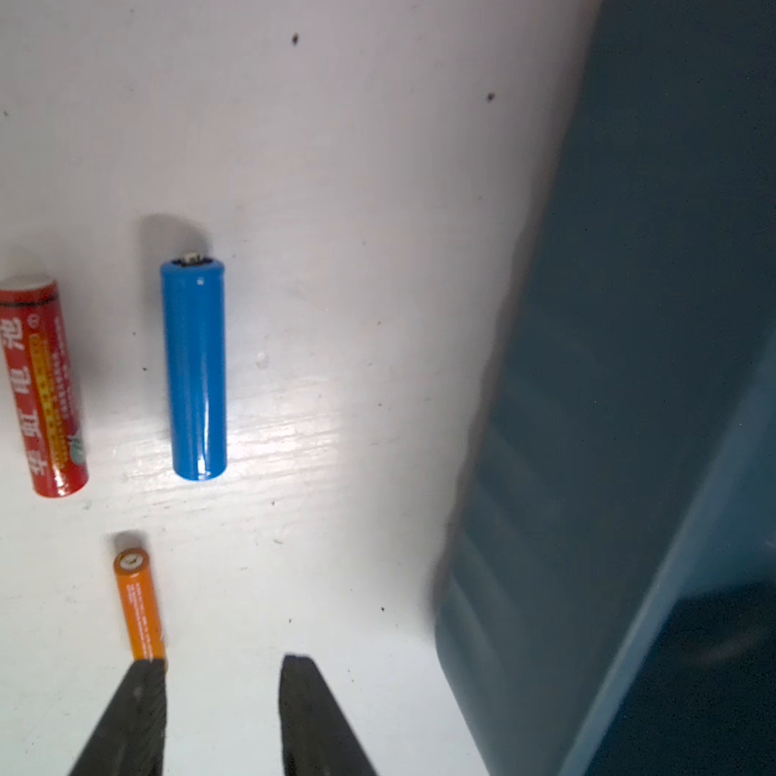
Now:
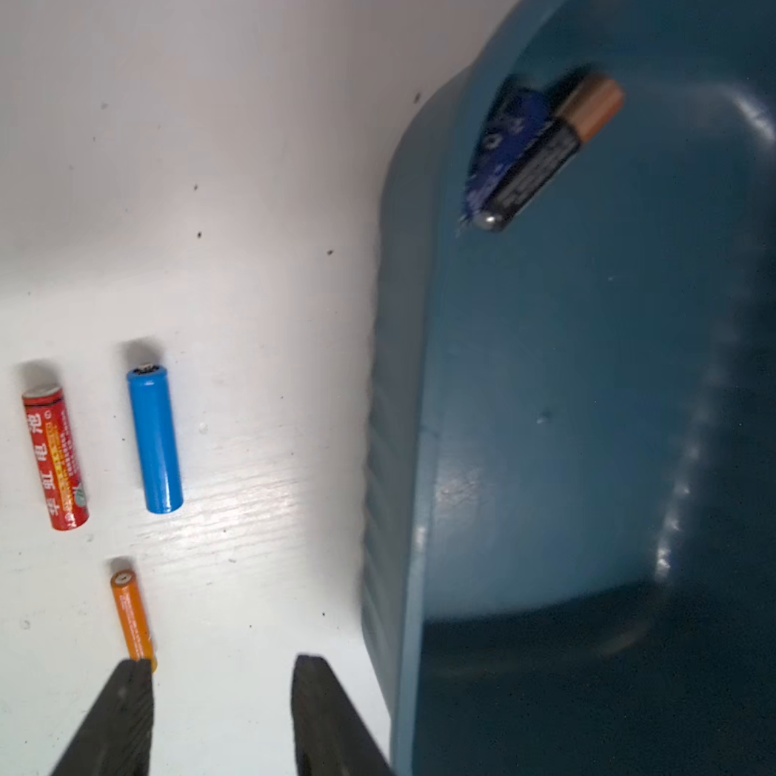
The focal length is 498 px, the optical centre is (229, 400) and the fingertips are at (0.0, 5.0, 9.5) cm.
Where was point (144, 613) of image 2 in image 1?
[155, 604]
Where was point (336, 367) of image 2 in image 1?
[464, 284]
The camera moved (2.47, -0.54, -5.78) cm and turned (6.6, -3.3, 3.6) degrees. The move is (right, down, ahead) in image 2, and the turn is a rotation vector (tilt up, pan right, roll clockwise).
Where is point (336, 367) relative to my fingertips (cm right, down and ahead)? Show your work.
Match in image 1: (464, 284)
Lens distortion: small
Without the rotation = (464, 284) rotated by (-6.6, 3.3, -3.6) degrees = (488, 325)
Shift in x = 488 - 336 = 152 px
Pixels from centre = 488 - 229 = 259 px
Depth = (focal length * move right - pixels from centre * move ahead) / shift = (498 * 2.47 - 259 * (-5.78)) / 152 = (1230.06 - (-1497.02)) / 152 = 2727.08 / 152 = 17.9 cm
Right of the camera = (x - centre x) * depth / focal length = (336 - 229) * 17.9 / 498 = 3.8 cm
Down from the camera = (y - centre y) * depth / focal length = (367 - 400) * 17.9 / 498 = -1.2 cm
Offset = (right, down, depth) - fingertips = (3.8, -1.2, 17.9) - (0.0, 5.0, 9.5) = (3.8, -6.2, 8.4) cm
Between the fingers? no
